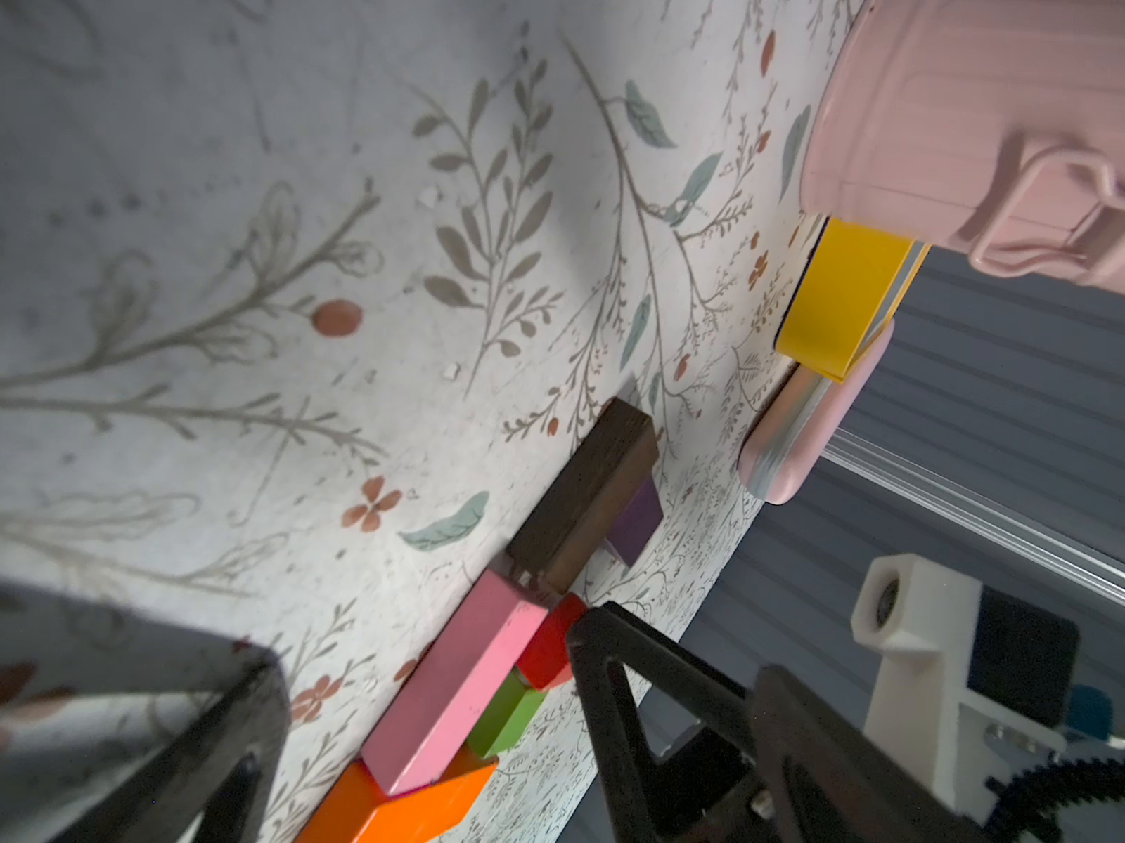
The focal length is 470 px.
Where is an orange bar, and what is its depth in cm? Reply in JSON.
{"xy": [361, 815], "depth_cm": 12.8}
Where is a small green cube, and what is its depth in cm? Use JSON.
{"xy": [515, 704], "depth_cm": 18.0}
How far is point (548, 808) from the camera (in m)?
0.474
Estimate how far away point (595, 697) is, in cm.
13.9
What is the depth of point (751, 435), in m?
0.366
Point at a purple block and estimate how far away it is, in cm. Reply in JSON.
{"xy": [637, 522], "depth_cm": 19.4}
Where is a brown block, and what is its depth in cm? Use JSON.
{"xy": [553, 546], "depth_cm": 14.4}
